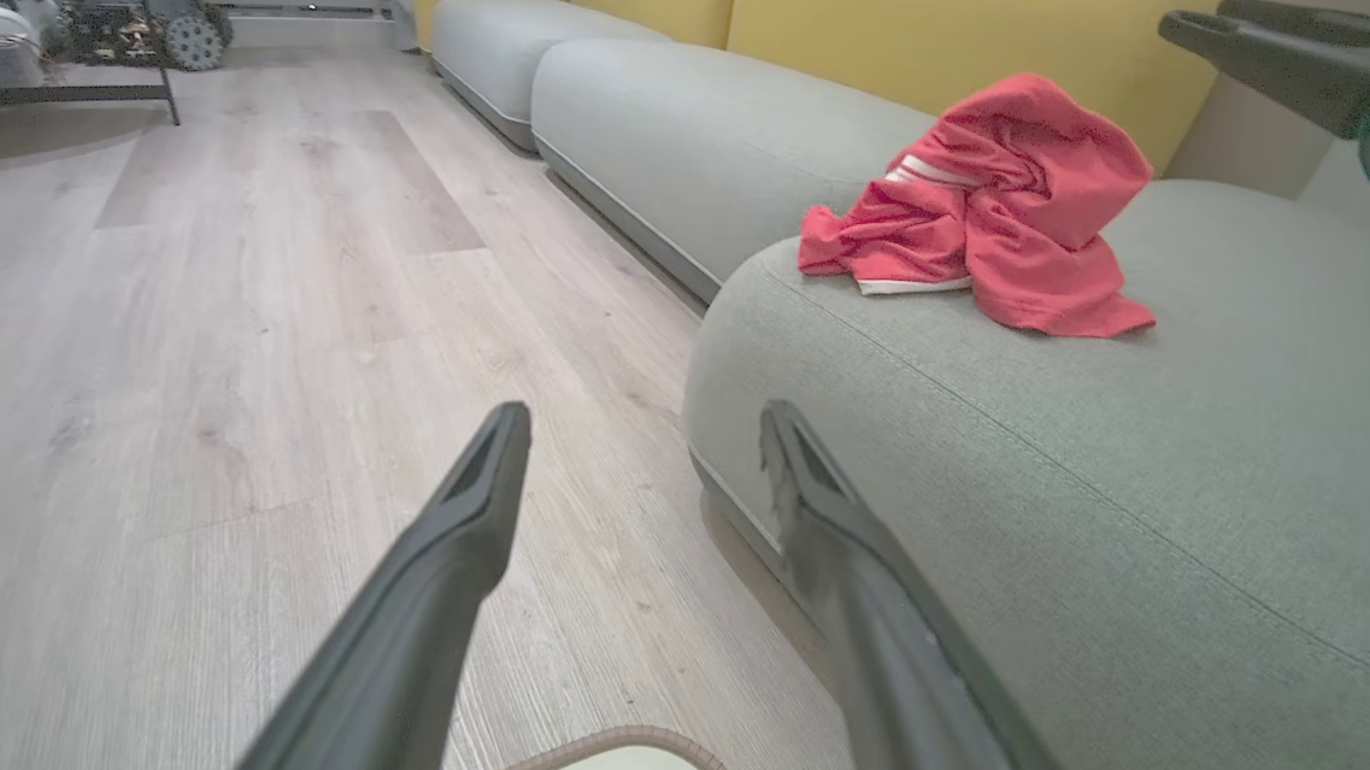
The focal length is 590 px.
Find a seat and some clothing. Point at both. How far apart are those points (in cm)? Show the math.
Seat: at (1098, 512), depth ~ 34.0 cm
Clothing: at (1001, 198), depth ~ 46.0 cm
Offset across the image ~ 21.6 cm
Depth offset = 46.0 - 34.0 = 12.0 cm
Straight-line distance = sqrt(offset across the image**2 + depth offset**2) = sqrt(21.6**2 + 12.0**2) = 24.7 cm
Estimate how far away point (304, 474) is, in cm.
71.0
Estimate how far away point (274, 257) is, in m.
1.147
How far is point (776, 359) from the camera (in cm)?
51.8
